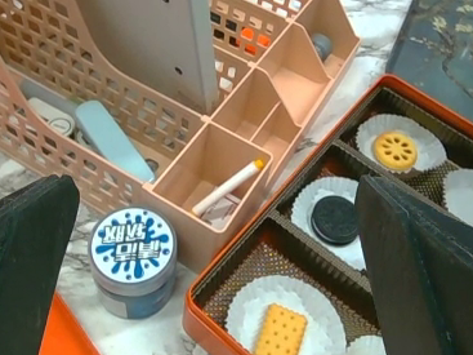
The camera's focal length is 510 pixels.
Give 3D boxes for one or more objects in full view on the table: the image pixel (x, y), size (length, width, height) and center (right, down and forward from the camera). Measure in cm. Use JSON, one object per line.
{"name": "round blue container", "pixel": [132, 251], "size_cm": [6.3, 6.0, 6.7], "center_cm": [-7.8, 7.0, 39.9]}

